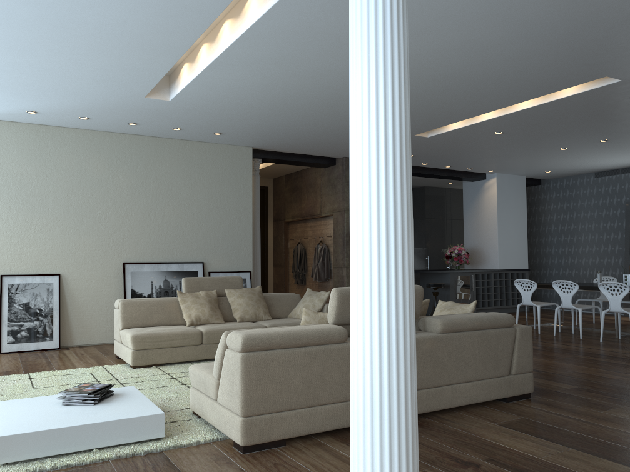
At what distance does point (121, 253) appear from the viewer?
7.91 meters

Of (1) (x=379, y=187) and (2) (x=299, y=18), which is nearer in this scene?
(1) (x=379, y=187)

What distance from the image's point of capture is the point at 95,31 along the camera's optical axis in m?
4.48

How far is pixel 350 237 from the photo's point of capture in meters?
1.51

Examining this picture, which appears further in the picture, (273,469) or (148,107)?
(148,107)

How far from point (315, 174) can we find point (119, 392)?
7.28 m

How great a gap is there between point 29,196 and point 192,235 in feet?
7.39

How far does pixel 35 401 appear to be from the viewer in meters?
3.81

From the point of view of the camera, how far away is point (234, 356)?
3.34 metres

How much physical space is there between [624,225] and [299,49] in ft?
30.1

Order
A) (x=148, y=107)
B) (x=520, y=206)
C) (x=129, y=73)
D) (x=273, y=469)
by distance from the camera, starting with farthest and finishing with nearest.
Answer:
(x=520, y=206), (x=148, y=107), (x=129, y=73), (x=273, y=469)

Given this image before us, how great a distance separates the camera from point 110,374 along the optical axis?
5.55m

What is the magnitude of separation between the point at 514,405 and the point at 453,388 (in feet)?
2.00

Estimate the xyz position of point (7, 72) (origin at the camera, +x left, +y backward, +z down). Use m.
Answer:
(3.00, -5.42, -1.60)

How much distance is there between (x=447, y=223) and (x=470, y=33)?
986cm

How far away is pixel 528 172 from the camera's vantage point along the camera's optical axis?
38.6ft

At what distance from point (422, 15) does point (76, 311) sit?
5932 mm

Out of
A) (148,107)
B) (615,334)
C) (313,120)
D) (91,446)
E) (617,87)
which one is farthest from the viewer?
(615,334)

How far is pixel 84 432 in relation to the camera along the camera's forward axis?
10.6 feet

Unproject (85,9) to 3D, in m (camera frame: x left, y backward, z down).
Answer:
(1.69, -4.10, -1.67)

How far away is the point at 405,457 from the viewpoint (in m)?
1.41

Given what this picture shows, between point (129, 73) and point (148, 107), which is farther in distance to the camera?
point (148, 107)

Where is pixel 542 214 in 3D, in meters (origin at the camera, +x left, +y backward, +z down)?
(-5.32, -12.94, -0.51)
